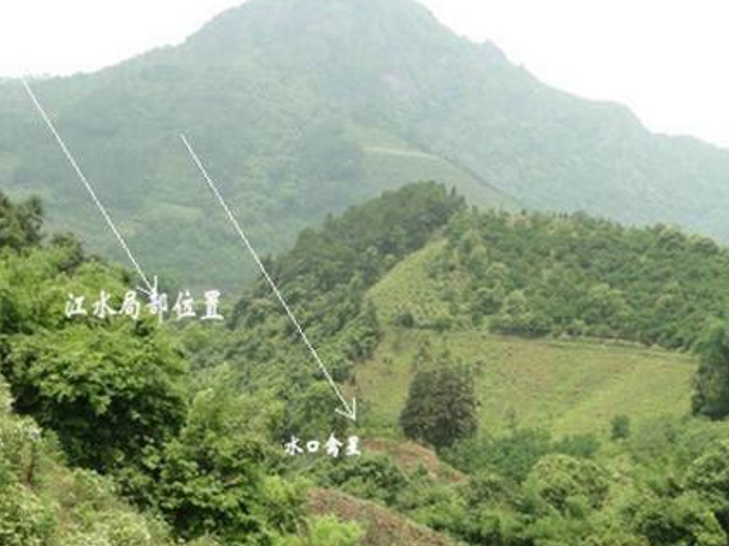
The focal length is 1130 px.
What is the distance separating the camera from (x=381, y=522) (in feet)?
64.9

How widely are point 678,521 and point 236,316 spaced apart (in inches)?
1719

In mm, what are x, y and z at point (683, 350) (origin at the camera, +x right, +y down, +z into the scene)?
(14626, 3558, 52327)

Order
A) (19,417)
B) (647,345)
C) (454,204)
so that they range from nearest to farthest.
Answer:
(19,417) < (647,345) < (454,204)

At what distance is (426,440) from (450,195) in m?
33.7

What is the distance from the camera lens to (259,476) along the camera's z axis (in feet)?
39.0

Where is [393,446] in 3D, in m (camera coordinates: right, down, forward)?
(0.95, 5.68, 36.96)

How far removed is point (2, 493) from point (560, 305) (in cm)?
5154

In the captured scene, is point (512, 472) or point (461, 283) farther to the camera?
point (461, 283)

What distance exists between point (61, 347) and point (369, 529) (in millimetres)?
9494

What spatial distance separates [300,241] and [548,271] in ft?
60.0

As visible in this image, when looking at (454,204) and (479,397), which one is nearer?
(479,397)

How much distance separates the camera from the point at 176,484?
10969 millimetres

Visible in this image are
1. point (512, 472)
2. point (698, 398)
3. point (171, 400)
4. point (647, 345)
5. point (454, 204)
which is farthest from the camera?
point (454, 204)

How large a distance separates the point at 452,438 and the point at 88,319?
101ft

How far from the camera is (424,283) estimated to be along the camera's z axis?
63.0 meters

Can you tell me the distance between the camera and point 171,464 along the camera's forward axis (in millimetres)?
11123

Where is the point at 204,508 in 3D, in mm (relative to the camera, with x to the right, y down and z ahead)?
(-1571, 2314, 11055)

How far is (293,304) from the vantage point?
65.1 meters

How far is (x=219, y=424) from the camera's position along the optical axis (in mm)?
11384

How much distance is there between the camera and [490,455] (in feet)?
128

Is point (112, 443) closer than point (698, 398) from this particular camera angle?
Yes

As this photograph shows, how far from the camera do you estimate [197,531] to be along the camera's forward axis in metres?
11.0
